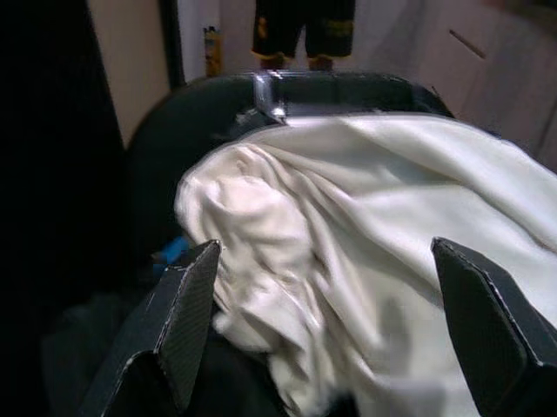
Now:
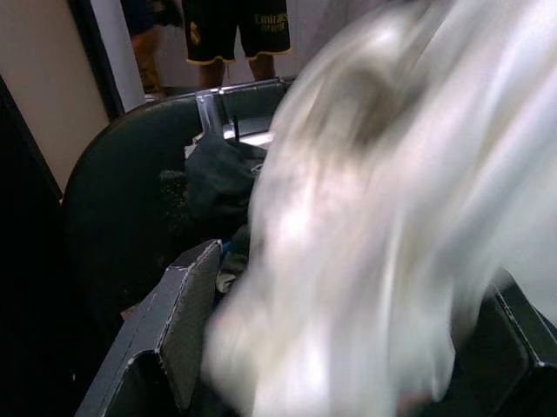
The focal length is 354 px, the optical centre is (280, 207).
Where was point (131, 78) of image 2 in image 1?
[199, 59]
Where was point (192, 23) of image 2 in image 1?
[262, 18]
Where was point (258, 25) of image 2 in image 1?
[324, 28]
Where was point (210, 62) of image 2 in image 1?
[271, 56]
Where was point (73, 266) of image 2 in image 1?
[134, 192]
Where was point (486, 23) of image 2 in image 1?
out of view
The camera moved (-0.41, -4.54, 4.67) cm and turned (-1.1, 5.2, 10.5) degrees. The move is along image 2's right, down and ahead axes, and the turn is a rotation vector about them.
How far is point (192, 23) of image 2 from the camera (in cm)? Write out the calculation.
Same point in image 1: (262, 18)
Lens distortion: small
Without the rotation = (262, 18) rotated by (1.1, -5.2, -10.5) degrees = (194, 16)
Shift in y = 16 - 23 = -7 px, too small to triangulate
Estimated depth ≈ 99.4 cm
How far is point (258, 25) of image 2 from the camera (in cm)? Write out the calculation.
Same point in image 1: (324, 28)
Lens distortion: small
Without the rotation = (324, 28) rotated by (1.1, -5.2, -10.5) degrees = (258, 18)
Shift in y = 18 - 25 = -7 px, too small to triangulate
Estimated depth ≈ 103.7 cm
